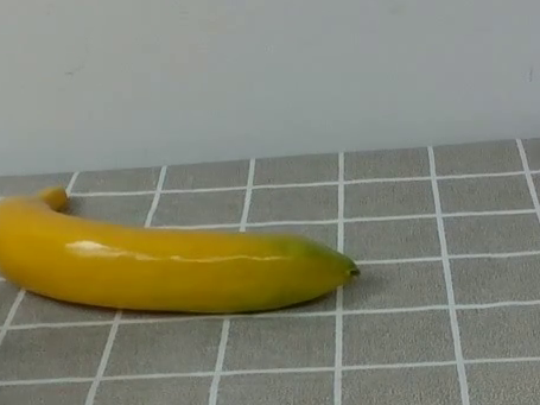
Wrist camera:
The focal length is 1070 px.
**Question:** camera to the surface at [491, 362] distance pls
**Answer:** Roughly 41.0cm from the viewpoint.

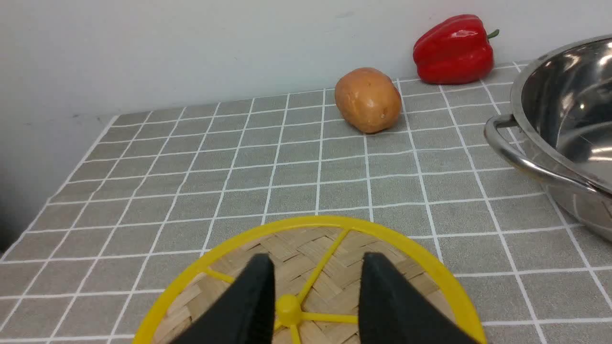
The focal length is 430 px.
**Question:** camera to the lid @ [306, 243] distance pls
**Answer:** Roughly 31.9cm from the viewpoint.

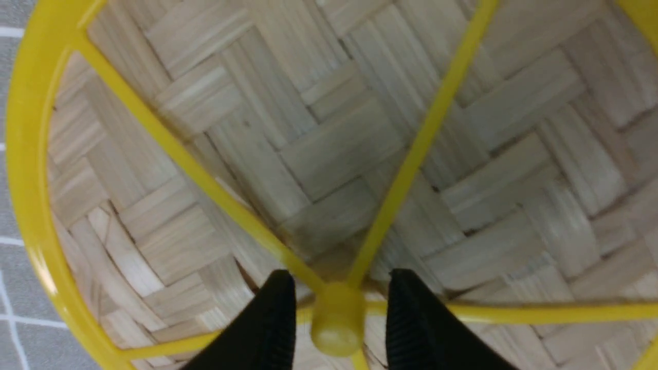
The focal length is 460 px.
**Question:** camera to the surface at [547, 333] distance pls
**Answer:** Roughly 12.8cm from the viewpoint.

